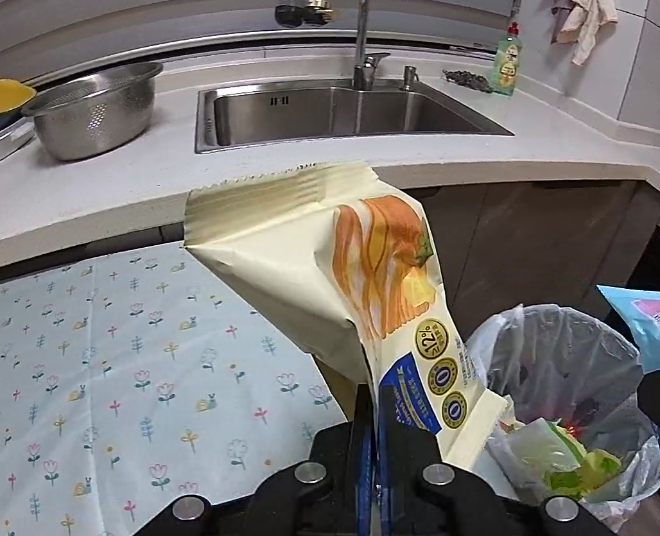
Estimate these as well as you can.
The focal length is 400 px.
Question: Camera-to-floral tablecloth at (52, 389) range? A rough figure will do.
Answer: 309 millimetres

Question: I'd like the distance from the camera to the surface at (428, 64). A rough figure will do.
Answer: 1016 millimetres

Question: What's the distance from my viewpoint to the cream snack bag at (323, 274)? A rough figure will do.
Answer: 107 millimetres

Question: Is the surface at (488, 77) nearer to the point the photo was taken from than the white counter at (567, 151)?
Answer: nope

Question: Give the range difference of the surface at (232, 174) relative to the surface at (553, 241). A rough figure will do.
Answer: -280 millimetres

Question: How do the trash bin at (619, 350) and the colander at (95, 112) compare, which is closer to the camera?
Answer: the trash bin

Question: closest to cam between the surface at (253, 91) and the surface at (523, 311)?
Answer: the surface at (523, 311)

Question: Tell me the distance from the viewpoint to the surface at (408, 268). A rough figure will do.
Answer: 148 millimetres

